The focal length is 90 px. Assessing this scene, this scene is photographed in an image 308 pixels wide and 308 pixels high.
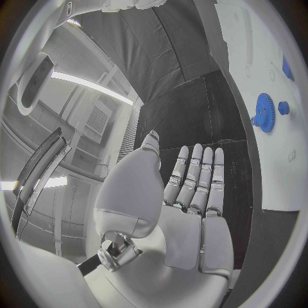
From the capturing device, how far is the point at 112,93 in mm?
1441

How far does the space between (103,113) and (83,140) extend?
70.3 centimetres

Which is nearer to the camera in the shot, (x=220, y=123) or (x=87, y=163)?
(x=220, y=123)

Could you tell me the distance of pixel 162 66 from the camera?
0.88m

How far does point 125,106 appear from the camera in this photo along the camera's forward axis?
2.04 metres

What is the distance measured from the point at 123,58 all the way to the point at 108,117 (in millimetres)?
1322

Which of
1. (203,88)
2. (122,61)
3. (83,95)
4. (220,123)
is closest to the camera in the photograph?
(220,123)

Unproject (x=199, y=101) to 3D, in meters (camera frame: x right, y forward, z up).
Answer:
(0.435, 0.754, 0.420)

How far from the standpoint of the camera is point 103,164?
146.9 centimetres

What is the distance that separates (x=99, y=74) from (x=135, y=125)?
1.87 m

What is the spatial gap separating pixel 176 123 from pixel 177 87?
0.47m

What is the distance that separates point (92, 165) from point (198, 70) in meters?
2.40

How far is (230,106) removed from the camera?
1.807 ft

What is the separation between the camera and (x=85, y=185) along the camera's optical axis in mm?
1628

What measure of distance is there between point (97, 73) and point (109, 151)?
6.081 ft

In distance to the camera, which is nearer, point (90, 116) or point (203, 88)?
point (203, 88)

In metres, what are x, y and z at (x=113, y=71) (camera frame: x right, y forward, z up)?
(-1.154, 1.867, 1.844)

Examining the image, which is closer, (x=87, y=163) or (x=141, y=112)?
(x=141, y=112)

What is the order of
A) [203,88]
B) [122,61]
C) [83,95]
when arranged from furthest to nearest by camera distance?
[83,95]
[122,61]
[203,88]

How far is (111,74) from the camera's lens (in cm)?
182.9

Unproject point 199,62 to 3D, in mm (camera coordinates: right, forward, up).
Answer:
(490, 706, 825)

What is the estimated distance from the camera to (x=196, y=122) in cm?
73.3

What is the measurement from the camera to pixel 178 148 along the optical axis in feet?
2.55
